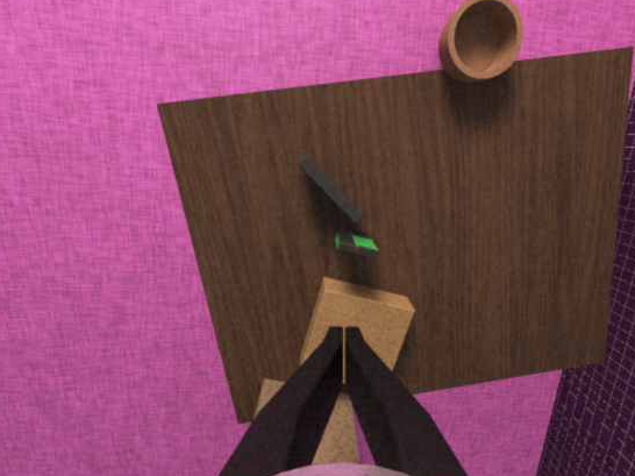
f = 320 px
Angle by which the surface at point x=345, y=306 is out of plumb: 90°
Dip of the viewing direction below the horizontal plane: 74°
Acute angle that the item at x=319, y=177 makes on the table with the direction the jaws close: 46°
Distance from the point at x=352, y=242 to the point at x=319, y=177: 52 mm
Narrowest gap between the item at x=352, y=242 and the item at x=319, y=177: 11 mm
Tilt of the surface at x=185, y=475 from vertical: 90°
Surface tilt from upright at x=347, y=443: 0°
